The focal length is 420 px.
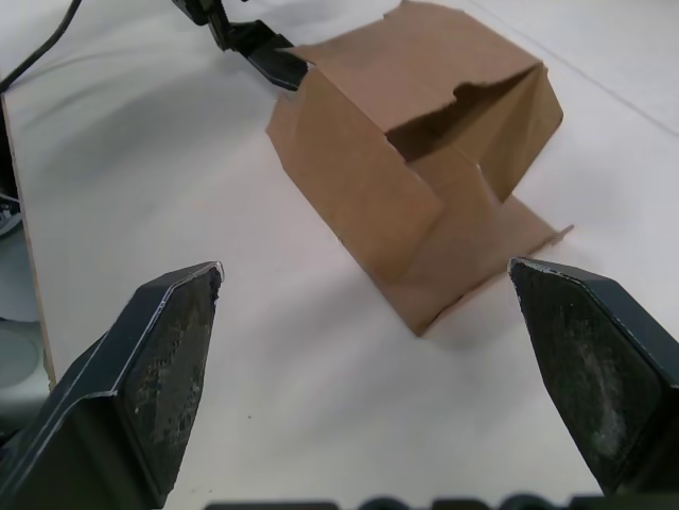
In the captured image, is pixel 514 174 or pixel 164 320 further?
pixel 514 174

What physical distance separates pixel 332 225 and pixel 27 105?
0.815ft

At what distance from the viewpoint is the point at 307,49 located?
0.22 meters

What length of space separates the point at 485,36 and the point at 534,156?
69 millimetres

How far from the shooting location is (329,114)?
0.661ft

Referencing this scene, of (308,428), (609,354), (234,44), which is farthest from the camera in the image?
(234,44)

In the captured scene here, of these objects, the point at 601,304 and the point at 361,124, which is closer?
the point at 601,304

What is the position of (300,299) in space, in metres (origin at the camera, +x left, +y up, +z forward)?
(0.019, -0.023, 0.204)

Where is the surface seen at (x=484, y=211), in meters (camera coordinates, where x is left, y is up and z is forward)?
(-0.079, 0.022, 0.226)

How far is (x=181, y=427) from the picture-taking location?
0.250 ft

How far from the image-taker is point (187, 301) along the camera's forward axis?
0.08 metres

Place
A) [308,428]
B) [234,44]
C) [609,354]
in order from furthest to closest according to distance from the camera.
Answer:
[234,44]
[308,428]
[609,354]

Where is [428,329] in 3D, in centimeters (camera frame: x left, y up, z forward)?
(-4.0, -3.5, 18.8)

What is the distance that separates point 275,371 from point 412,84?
0.483ft

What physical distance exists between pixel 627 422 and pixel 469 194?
18.3 cm

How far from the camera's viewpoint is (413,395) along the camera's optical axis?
171 millimetres

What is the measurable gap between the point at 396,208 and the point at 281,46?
16.2cm

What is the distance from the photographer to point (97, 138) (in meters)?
0.27

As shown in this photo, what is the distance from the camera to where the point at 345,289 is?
0.20 metres

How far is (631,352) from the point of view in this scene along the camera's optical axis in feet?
0.20

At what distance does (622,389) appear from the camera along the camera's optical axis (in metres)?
0.06

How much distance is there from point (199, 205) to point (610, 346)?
21.8cm

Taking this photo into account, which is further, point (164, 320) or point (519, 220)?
point (519, 220)
